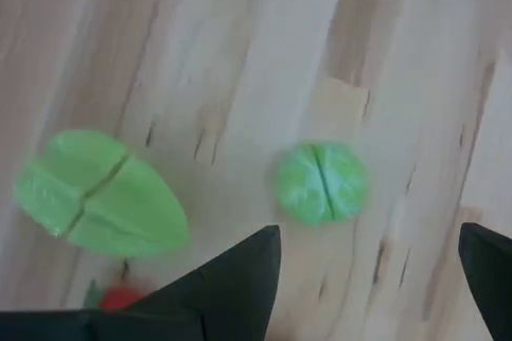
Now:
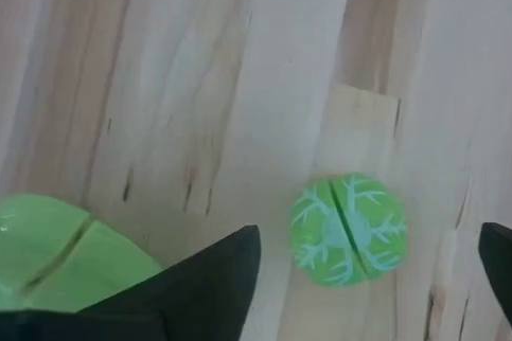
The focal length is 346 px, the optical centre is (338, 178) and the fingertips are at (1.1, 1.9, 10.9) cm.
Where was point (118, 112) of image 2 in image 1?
[147, 76]
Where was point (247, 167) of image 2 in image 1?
[247, 131]
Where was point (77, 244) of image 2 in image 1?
[119, 171]
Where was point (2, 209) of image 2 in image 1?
[58, 136]
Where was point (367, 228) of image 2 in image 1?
[338, 180]
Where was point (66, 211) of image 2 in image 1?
[107, 145]
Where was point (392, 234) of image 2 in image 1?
[355, 188]
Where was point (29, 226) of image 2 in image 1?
[80, 151]
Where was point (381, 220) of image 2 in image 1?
[348, 176]
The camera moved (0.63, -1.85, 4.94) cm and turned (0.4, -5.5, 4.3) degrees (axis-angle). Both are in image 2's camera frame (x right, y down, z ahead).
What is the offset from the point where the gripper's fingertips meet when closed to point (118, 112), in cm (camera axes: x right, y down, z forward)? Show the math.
Same point in image 1: (147, 76)
Lens distortion: small
Without the rotation = (147, 76) rotated by (-0.4, 5.5, -4.3) degrees = (182, 96)
Parallax in x = 182 − 118 = 64 px
Pixels from centre = 182 − 338 = -156 px
Depth = (focal length × move right − pixels from centre × move ahead) / parallax = (346 × 0.63 − (-156) × 4.94) / 64 = (217.98 − (-770.64)) / 64 = 988.62 / 64 = 15.4 cm
Right of the camera = (x − centre x) × depth / focal length = (118 − 338) × 15.4 / 346 = -9.8 cm
Down from the camera = (y − centre y) × depth / focal length = (112 − 178) × 15.4 / 346 = -2.9 cm
From the fingertips = (right, down, depth) − fingertips = (-9.8, -2.9, 15.4) − (1.1, 1.9, 10.9) = (-10.9, -4.8, 4.5) cm
Between the fingers? no
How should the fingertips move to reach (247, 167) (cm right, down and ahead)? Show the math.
Same point in image 1: (247, 131)
Lens distortion: small
Without the rotation = (247, 131) rotated by (-0.4, 5.5, -4.3) degrees = (279, 140)
Parallax in x = 279 − 247 = 32 px
Pixels from centre = 279 − 338 = -59 px
Depth = (focal length × move right − pixels from centre × move ahead) / parallax = (346 × 0.63 − (-59) × 4.94) / 32 = (217.98 − (-291.46)) / 32 = 509.44 / 32 = 15.9 cm
Right of the camera = (x − centre x) × depth / focal length = (247 − 338) × 15.9 / 346 = -4.2 cm
Down from the camera = (y − centre y) × depth / focal length = (167 − 178) × 15.9 / 346 = -0.5 cm
From the fingertips = (right, down, depth) − fingertips = (-4.2, -0.5, 15.9) − (1.1, 1.9, 10.9) = (-5.3, -2.4, 5.0) cm
Between the fingers? no
